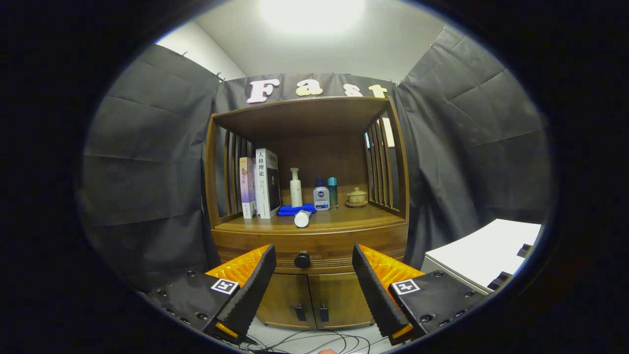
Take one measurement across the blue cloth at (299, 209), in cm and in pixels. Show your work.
True size: about 13.3 cm
Edges: (278, 211), (314, 208)
Size in the image = sqrt((314 - 278)^2 + (211 - 208)^2) = 36 px
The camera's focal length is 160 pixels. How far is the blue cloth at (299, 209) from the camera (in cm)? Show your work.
Distance from the camera = focal length * true size / size in the image = 160 * 13.3 / 36 = 59.1 cm
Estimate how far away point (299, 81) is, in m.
1.319
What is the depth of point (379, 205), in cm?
57.7
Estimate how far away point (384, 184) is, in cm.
51.7
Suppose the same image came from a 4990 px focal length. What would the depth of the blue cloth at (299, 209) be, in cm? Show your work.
Distance from the camera = focal length * true size / size in the image = 4990 * 13.3 / 36 = 1843.5 cm
